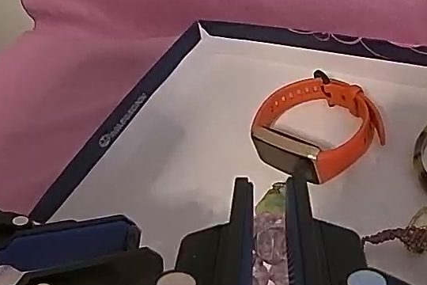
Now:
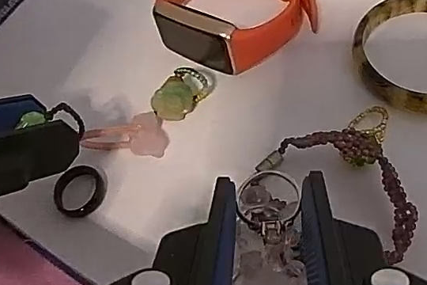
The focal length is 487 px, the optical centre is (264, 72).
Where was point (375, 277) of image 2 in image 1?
on the gripper
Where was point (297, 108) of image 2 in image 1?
[370, 211]
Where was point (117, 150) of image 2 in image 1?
hidden
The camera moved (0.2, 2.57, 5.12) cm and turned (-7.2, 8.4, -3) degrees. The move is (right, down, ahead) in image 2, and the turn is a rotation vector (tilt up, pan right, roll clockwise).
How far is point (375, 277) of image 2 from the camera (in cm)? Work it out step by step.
Same point in image 1: it moves with the camera, so can't triangulate
Depth by eye ≈ 7.6 cm
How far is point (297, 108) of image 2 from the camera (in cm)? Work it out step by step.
Same point in image 1: (370, 211)
Lens distortion: too large to triangulate
Depth by eye ≈ 18.8 cm
